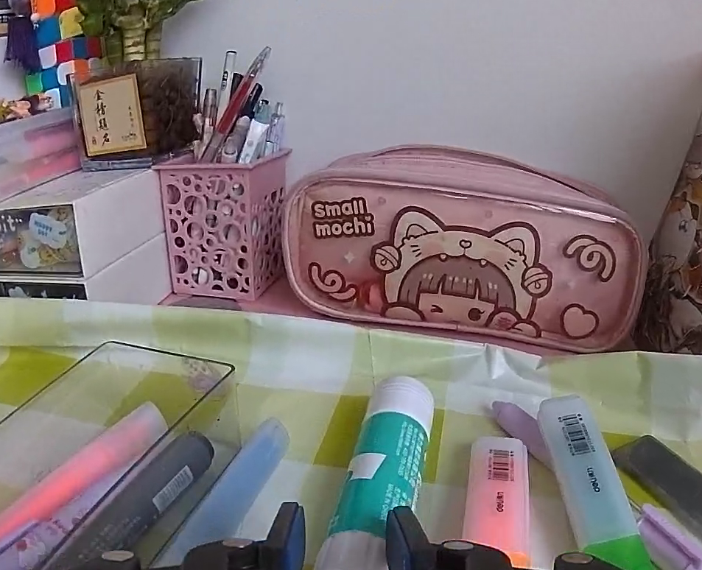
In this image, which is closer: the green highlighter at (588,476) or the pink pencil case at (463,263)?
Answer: The green highlighter.
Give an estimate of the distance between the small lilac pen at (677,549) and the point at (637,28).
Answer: ~0.334 meters.
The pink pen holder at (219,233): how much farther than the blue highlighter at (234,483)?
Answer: ~0.175 meters.
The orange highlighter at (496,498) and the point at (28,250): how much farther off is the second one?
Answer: ~0.120 meters.
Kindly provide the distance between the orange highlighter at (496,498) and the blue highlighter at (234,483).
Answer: ~0.100 meters.
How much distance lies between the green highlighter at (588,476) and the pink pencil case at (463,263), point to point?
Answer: ~0.158 meters.
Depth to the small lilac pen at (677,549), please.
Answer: ~0.161 meters.
